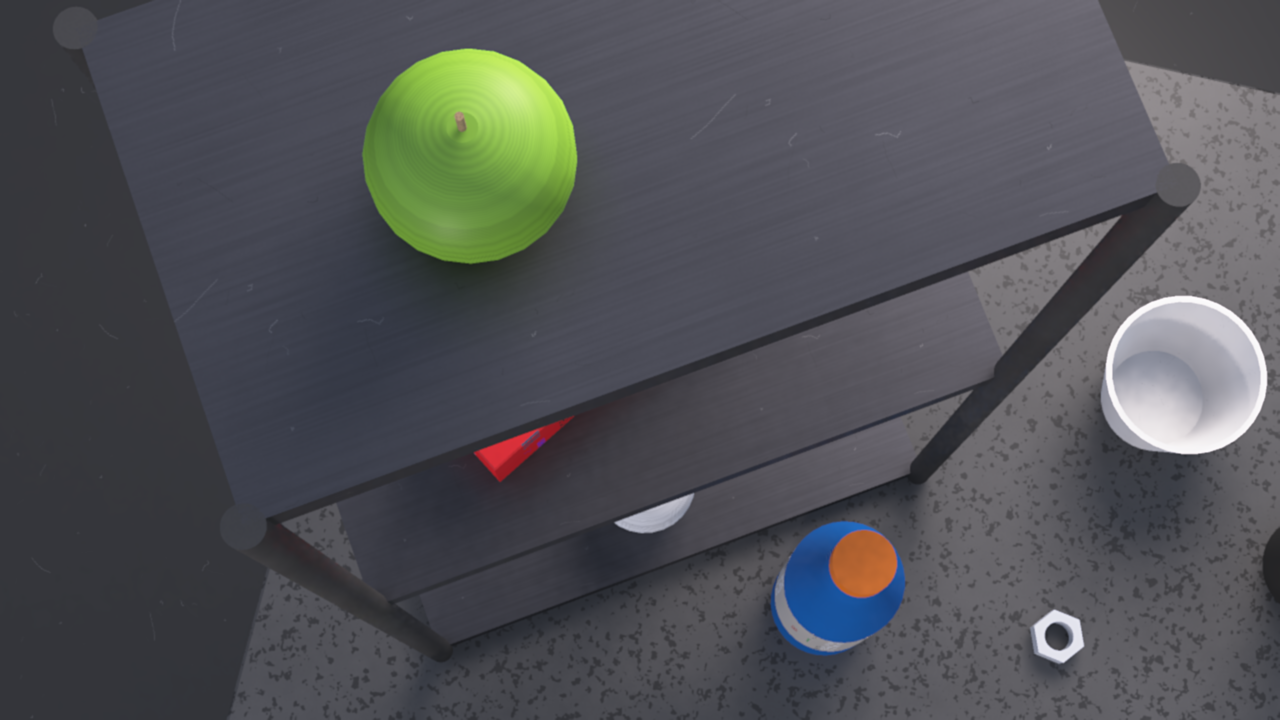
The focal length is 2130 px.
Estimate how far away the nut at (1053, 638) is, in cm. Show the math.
True size ≈ 3.0 cm
Edges: (1035, 653), (1077, 620)
Apparent size = √((1077 - 1035)² + (653 - 620)²) = 53 px
Distance = focal length × true size / apparent size = 2130 × 3.0 / 53 = 120.6 cm
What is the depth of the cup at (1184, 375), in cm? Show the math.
True size ≈ 8.9 cm
Edges: (1178, 452), (1192, 297)
Apparent size = √((1192 - 1178)² + (452 - 297)²) = 156 px
Distance = focal length × true size / apparent size = 2130 × 8.9 / 156 = 121.5 cm
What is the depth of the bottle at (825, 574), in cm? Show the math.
True size ≈ 5.7 cm
Edges: (801, 542), (870, 634)
Apparent size = √((870 - 801)² + (634 - 542)²) = 115 px
Distance = focal length × true size / apparent size = 2130 × 5.7 / 115 = 105.6 cm
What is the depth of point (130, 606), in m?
1.982
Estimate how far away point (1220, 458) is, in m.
1.229
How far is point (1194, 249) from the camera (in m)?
1.253
